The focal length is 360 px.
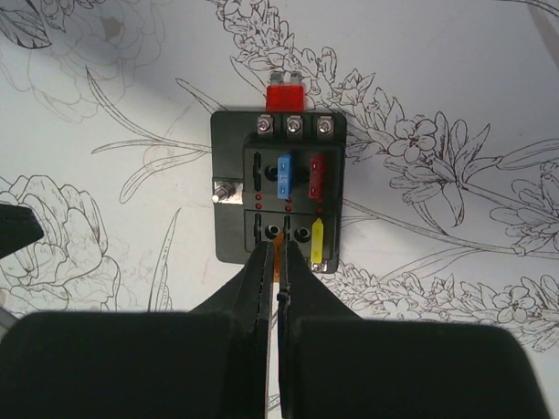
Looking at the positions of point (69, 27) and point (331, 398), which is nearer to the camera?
point (331, 398)

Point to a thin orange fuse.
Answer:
[279, 248]

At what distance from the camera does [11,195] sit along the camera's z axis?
0.785 ft

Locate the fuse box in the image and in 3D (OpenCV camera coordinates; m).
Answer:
[231,191], at (-0.026, -0.010, 0.195)

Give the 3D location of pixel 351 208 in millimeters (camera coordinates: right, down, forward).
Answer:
(38, 0, 189)

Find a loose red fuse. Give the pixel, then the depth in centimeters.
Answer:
(284, 96), 17.8 centimeters

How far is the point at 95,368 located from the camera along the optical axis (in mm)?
31

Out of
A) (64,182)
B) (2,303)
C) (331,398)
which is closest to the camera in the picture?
(331,398)

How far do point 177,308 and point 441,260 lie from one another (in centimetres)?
16.3

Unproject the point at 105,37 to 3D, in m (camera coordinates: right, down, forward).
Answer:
(-0.095, -0.094, 0.193)

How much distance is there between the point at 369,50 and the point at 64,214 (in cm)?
21.0

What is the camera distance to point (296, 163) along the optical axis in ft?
0.548

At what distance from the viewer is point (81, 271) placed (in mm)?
244

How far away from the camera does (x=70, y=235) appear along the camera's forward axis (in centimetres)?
23.7

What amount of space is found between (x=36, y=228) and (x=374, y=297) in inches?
6.46

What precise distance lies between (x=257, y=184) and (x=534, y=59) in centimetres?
13.4

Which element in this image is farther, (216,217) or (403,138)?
(216,217)

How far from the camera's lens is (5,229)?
0.397 ft

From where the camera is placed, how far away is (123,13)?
0.187 m

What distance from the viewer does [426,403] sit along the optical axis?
3.0 cm
